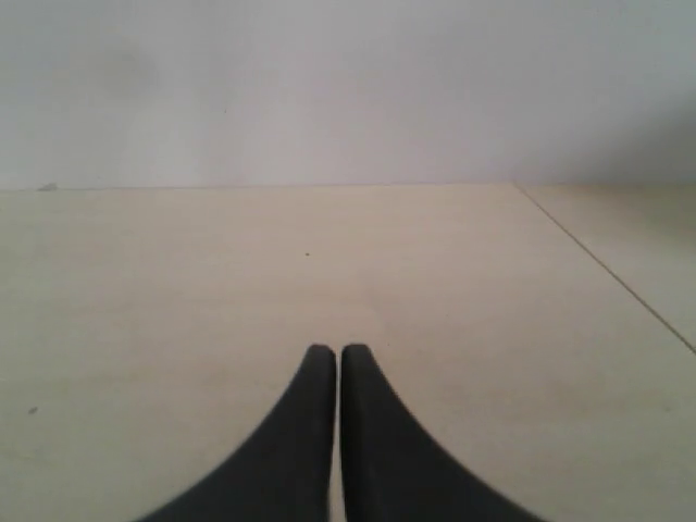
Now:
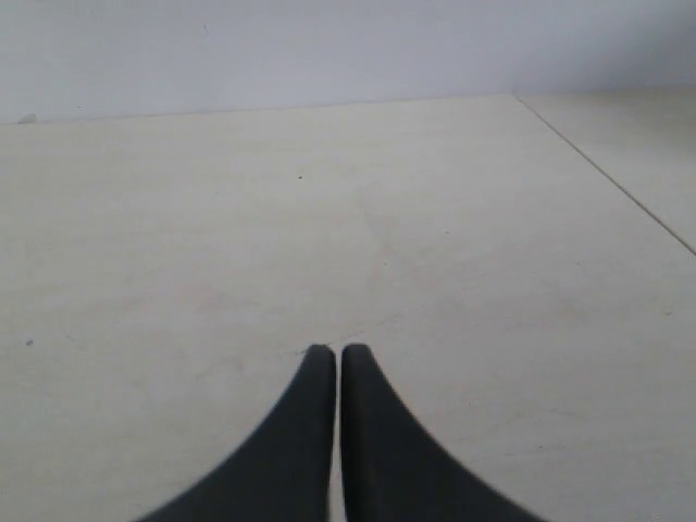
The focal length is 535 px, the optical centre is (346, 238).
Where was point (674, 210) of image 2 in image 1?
[670, 304]
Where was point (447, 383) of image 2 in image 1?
hidden
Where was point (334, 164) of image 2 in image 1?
[340, 243]
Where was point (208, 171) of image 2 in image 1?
[217, 244]
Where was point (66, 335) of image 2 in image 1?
[68, 405]
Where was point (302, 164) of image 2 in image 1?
[309, 241]
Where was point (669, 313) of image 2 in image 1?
[667, 410]
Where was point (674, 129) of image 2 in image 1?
[669, 224]
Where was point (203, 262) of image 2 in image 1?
[208, 336]
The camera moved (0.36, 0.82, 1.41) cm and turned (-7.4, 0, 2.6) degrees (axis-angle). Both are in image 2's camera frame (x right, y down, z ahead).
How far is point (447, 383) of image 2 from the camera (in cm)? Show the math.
Same point in image 1: hidden, so can't triangulate
Depth by eye ~ 32.7 cm
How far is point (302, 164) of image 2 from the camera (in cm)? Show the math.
Same point in image 1: (309, 241)
Lens distortion: small
With the camera's turn undone = (309, 241) rotated by (7.4, 0, -2.6) degrees = (307, 173)
Disparity in y = 173 - 164 = 9 px, too small to triangulate
Depth by eye ~ 54.5 cm
